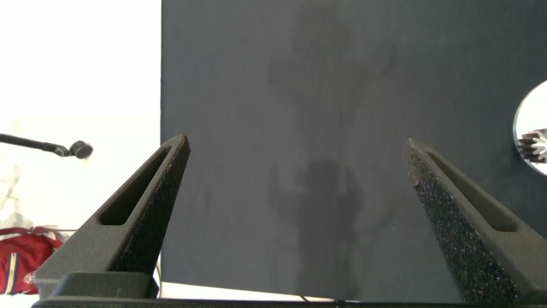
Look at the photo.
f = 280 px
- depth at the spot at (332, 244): 0.404 m.
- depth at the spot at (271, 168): 0.419 m.
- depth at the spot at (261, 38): 0.420 m.
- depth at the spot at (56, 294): 0.061 m.
